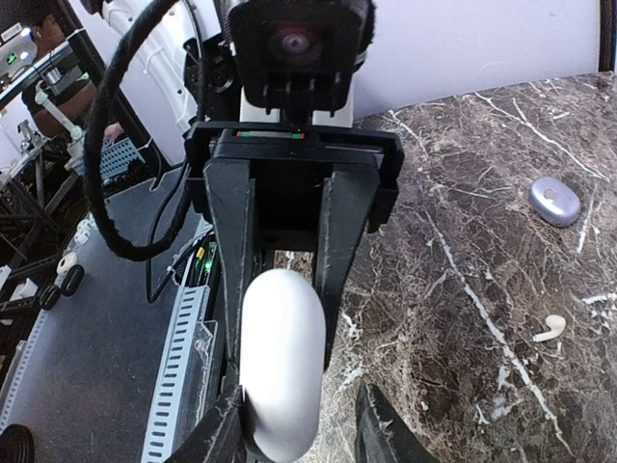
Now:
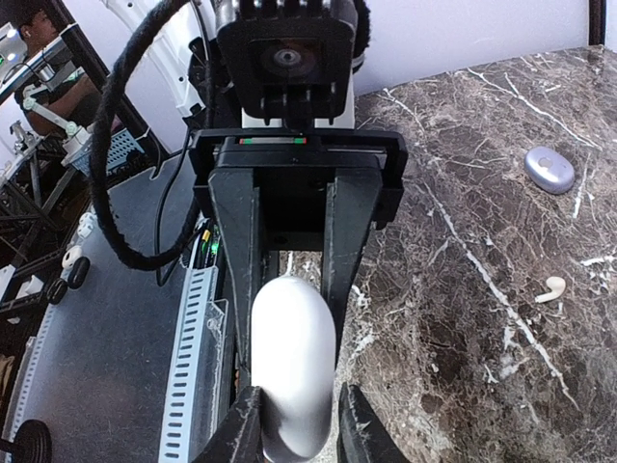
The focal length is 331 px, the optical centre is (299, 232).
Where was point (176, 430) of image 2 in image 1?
[158, 450]
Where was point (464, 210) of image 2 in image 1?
[464, 242]
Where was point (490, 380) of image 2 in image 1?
[481, 421]
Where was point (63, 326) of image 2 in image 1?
[53, 333]
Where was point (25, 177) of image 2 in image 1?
[30, 177]
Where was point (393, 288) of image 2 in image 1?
[386, 321]
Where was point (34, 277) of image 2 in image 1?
[28, 280]
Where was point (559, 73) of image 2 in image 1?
[568, 100]
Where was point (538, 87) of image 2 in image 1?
[546, 114]
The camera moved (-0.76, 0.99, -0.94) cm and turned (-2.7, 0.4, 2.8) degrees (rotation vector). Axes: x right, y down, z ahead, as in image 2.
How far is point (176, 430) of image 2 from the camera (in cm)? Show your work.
Same point in image 1: (158, 450)
Lens distortion: too large to triangulate
Depth by eye ≈ 26.8 cm
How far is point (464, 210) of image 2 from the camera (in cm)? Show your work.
Same point in image 1: (464, 242)
Lens distortion: too large to triangulate
Depth by eye ≈ 31.4 cm
